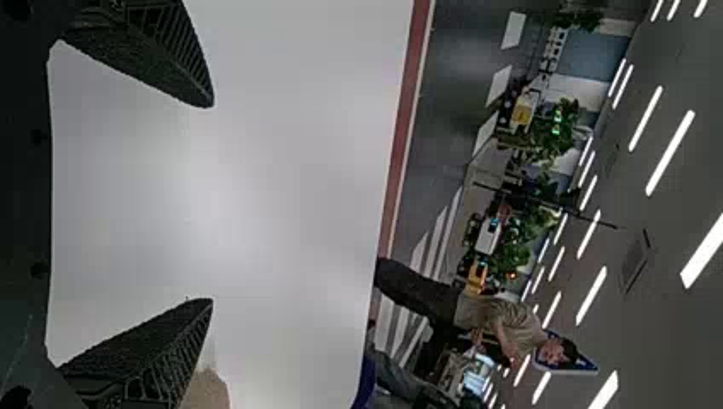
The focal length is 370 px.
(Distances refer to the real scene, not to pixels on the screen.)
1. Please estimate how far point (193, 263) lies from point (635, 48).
approx. 10.95 m
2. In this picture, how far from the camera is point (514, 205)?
approx. 8.74 m
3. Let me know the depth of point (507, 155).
approx. 8.50 m
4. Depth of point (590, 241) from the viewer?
approx. 7.17 m
